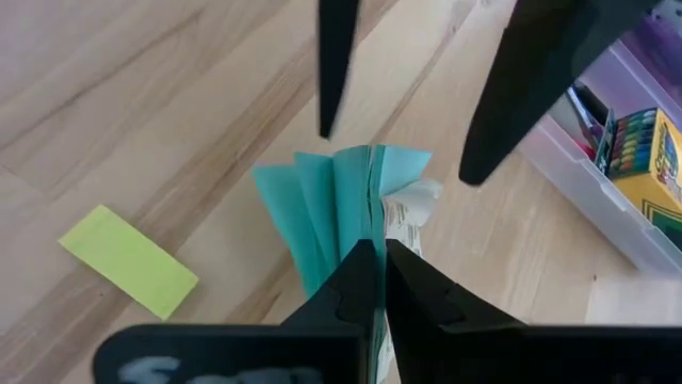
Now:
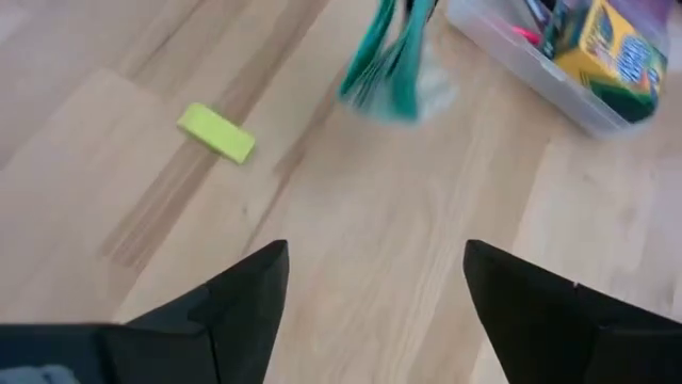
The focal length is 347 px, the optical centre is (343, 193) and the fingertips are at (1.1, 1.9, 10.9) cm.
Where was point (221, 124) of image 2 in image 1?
[141, 248]
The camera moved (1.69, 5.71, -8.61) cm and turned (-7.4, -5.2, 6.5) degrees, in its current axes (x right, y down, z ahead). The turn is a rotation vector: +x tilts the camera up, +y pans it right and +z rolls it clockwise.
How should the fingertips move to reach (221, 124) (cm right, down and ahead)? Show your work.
Same point in image 1: (141, 248)
Lens distortion: small
Without the rotation = (141, 248) rotated by (7.4, 5.2, -6.5) degrees = (188, 221)
Shift in y = 221 - 124 = 97 px
Pixels from centre = 221 - 193 = 28 px
Depth = (focal length · move down - pixels from centre · move ahead) / shift = (347 · 5.71 - 28 · (-8.61)) / 97 = (1981.37 - (-241.08)) / 97 = 2222.45 / 97 = 22.9 cm
Right of the camera = (x - centre x) · depth / focal length = (221 - 343) · 22.9 / 347 = -8.1 cm
Down from the camera = (y - centre y) · depth / focal length = (124 - 193) · 22.9 / 347 = -4.6 cm
From the fingertips = (right, down, depth) - fingertips = (-8.1, -4.6, 22.9) - (1.1, 1.9, 10.9) = (-9.2, -6.5, 12.0) cm
If I closed now, would that point be between the fingertips? no
